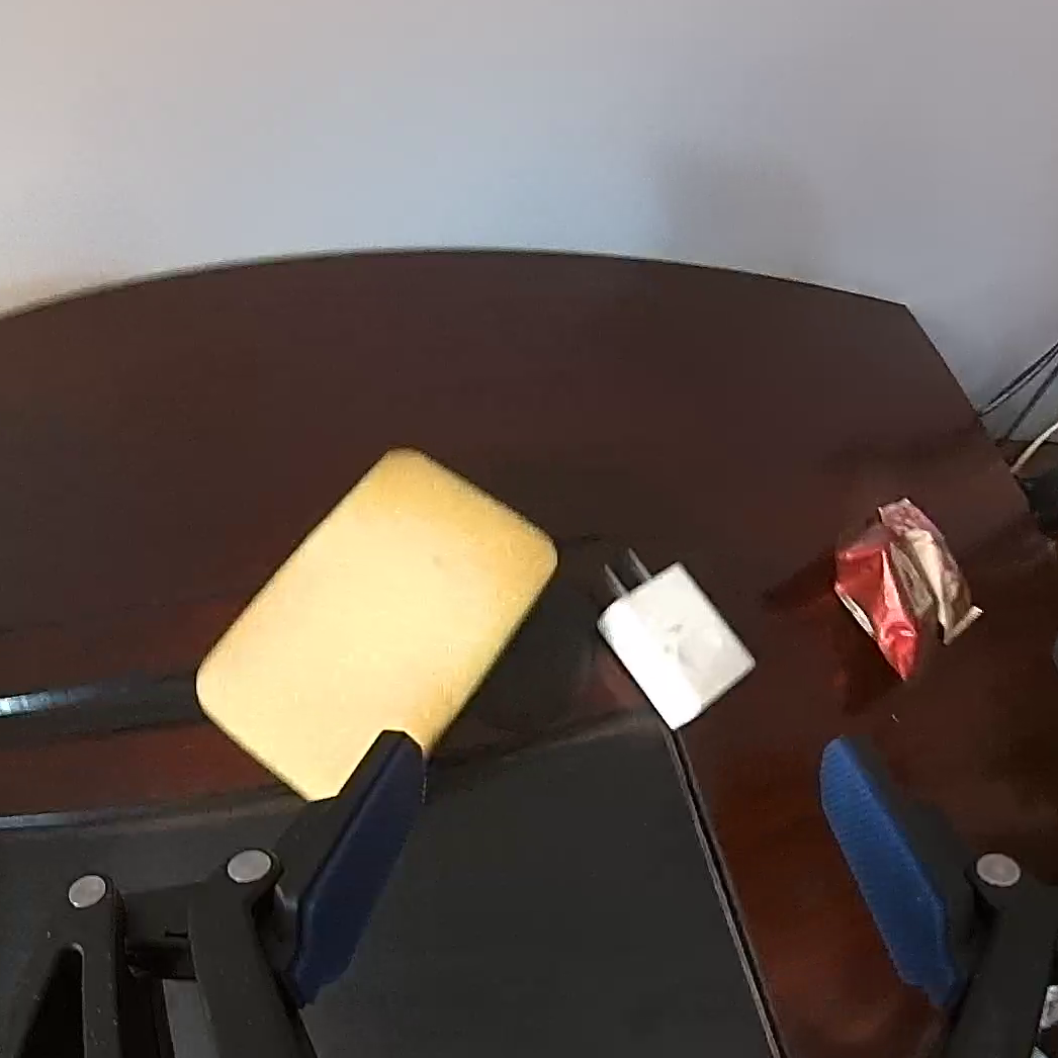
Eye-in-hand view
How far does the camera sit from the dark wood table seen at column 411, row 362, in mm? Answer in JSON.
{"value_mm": 269}
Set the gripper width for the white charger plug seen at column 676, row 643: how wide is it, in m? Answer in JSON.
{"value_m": 0.040}
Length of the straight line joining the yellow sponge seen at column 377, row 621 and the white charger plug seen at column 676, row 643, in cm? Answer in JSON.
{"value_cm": 10.5}
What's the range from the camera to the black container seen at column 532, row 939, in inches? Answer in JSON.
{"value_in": 7.2}
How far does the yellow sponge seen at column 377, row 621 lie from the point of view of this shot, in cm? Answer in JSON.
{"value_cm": 17.8}
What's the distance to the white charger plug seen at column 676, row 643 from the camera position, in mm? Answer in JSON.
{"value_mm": 225}
